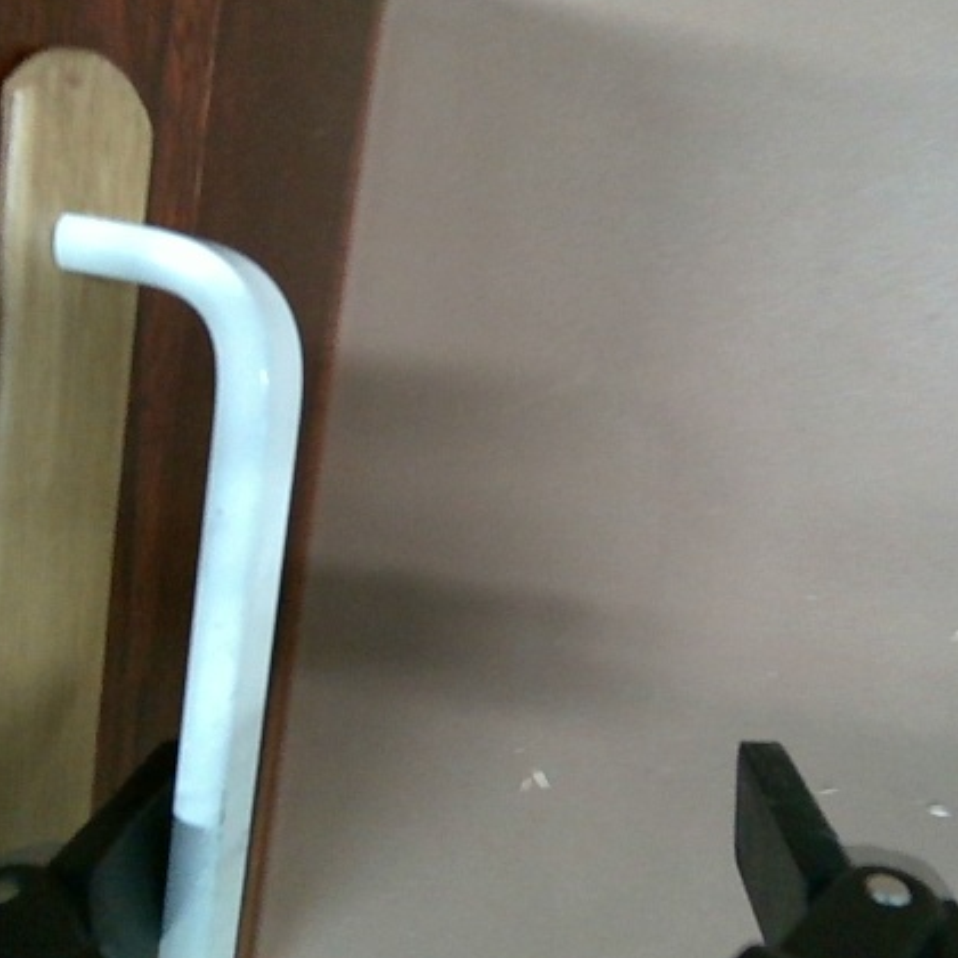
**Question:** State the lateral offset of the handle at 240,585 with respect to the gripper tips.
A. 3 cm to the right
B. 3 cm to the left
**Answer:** B

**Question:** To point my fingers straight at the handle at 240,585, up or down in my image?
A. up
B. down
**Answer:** A

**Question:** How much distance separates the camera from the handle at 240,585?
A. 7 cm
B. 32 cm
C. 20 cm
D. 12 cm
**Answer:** D

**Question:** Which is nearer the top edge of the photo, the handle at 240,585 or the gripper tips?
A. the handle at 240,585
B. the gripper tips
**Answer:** A

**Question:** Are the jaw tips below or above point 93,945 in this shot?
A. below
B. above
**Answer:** B

